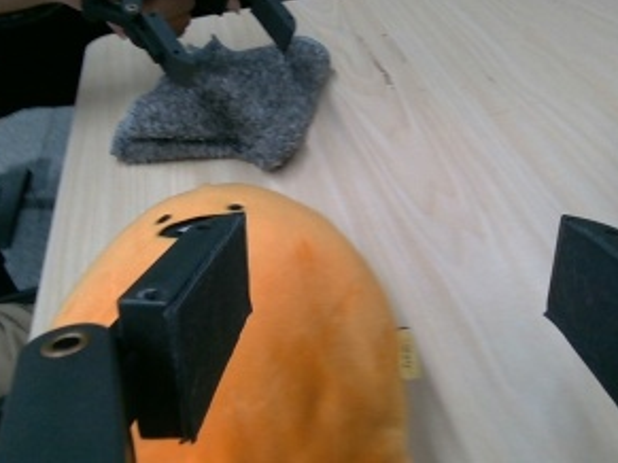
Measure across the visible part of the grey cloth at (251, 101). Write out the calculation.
Actual span ≈ 12.6 cm
Edges: (142, 95), (316, 105)
Span in pixels = √((316 - 142)² + (105 - 95)²) = 174 px
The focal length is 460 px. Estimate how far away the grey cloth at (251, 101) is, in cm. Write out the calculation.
Distance from the camera = focal length × actual span / span in pixels = 460 × 12.6 / 174 = 33.3 cm
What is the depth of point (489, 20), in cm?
45.7
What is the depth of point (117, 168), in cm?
33.6
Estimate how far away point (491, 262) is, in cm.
26.3
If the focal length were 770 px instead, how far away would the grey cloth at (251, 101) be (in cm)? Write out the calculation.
Distance from the camera = focal length × actual span / span in pixels = 770 × 12.6 / 174 = 55.8 cm
